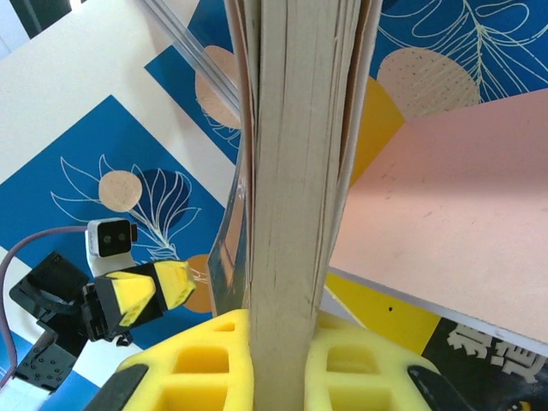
Okay, the spot at pixel (184, 46) versus the spot at pixel (276, 206): which one's closer to the camera?
spot at pixel (276, 206)
Could you estimate how far the spot at pixel (338, 323) is from the camera? [cm] Round it. Just the number.
8
Calculate the distance from the spot at pixel (513, 185) to the spot at pixel (197, 238). [cm] Round it. Just the number.
80
Camera-to-spot at pixel (419, 30) range? [cm] Round it. Just the number.
46
From where this photo was taken, how far away is the spot at pixel (197, 238)? [cm] Round it. Just the number.
91
Check: the spot at pixel (513, 185) nearer than 40 centimetres to camera?
yes
